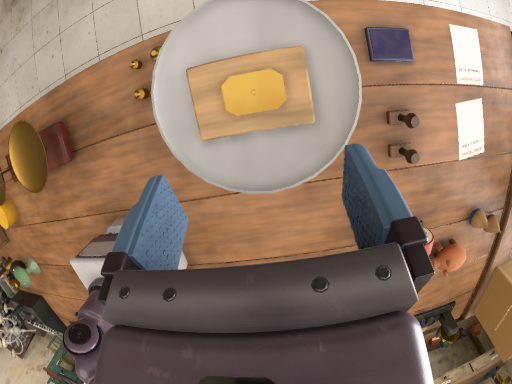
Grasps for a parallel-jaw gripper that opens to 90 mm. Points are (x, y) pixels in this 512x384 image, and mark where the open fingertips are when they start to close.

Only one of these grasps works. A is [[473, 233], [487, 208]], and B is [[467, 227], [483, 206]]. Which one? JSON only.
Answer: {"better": "A", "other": "misses"}

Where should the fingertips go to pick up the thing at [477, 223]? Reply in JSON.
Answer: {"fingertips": [[471, 231], [487, 210]]}

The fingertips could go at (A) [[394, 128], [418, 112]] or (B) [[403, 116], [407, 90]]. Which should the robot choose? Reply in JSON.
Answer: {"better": "A", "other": "finger_hits_object"}

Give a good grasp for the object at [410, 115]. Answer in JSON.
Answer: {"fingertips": [[403, 131], [408, 106]]}

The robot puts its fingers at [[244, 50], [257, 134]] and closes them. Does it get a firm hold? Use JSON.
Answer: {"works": true}

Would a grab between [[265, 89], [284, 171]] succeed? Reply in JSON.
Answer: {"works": false, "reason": "finger_hits_object"}

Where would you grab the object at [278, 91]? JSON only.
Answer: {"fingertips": [[242, 51], [258, 134]]}

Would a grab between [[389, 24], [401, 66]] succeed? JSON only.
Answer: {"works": true}

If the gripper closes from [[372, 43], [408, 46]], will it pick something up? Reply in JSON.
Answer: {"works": false, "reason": "too_narrow"}

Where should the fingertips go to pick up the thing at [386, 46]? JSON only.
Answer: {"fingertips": [[385, 23], [392, 66]]}

